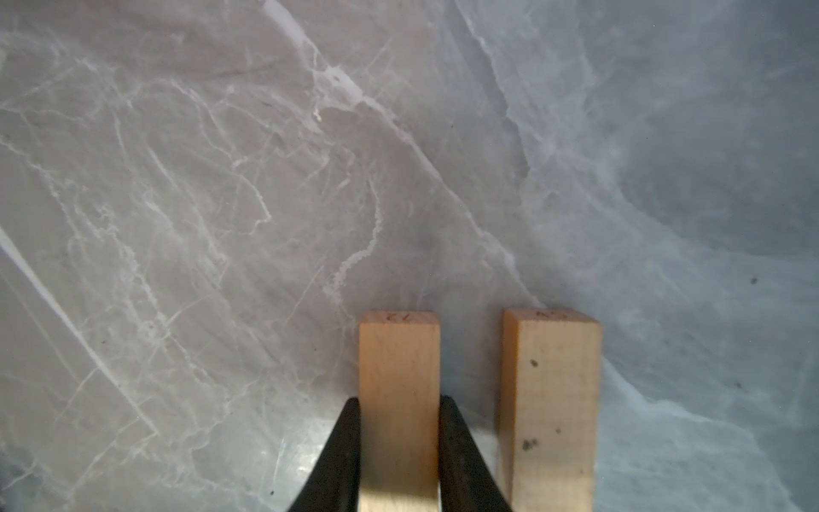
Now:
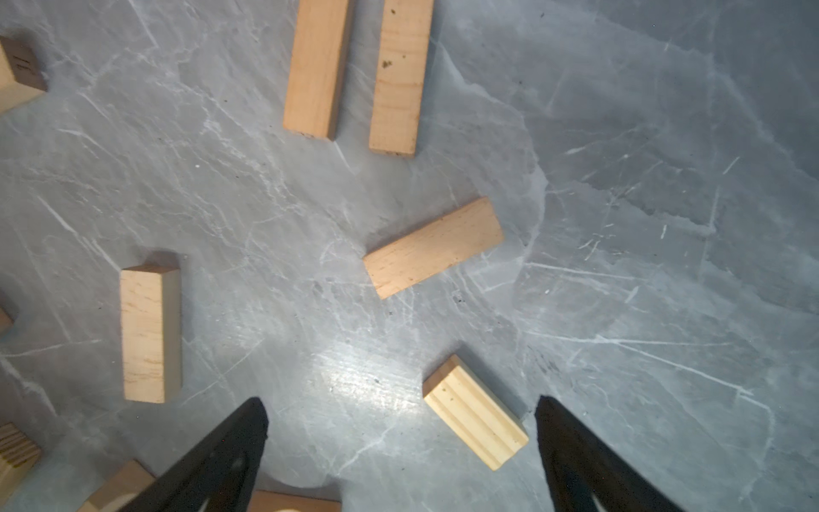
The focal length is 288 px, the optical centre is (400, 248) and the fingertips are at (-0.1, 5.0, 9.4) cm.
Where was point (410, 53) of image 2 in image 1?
[569, 425]
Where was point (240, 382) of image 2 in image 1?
out of view
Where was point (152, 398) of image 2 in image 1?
out of view
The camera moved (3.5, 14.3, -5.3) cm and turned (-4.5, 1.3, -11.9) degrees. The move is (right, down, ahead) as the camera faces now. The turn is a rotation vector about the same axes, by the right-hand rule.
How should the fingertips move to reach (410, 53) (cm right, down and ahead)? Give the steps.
In image 1: (569, 425)
Lens distortion: small
With the camera's turn undone = (569, 425) rotated by (4.5, -1.3, 11.9) degrees = (517, 422)
Shift in y = 422 − 53 = 369 px
Pixels from centre = 422 − 248 = 174 px
Depth = (focal length × move down − pixels from centre × move ahead) / shift = (288 × 14.3 − 174 × (-5.3)) / 369 = (4118.4 − (-922.2)) / 369 = 5040.6 / 369 = 13.7 cm
Right of the camera ≈ 0.5 cm
Down from the camera ≈ -8.7 cm
Offset = (right, down, depth) − fingertips = (0.5, -8.7, 13.7) − (-0.1, 5.0, 9.4) = (0.6, -13.7, 4.3) cm
If I closed now, would that point be between the fingertips? no
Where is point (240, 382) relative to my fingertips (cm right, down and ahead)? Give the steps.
In image 1: out of view, so can't triangulate
Estimated depth ≈ 18.4 cm
Right of the camera ≈ -10.2 cm
Down from the camera ≈ 8.0 cm
Offset = (right, down, depth) − fingertips = (-10.2, 8.0, 18.4) − (-0.1, 5.0, 9.4) = (-10.1, 3.0, 9.0) cm
If I closed now, would that point be between the fingertips? no
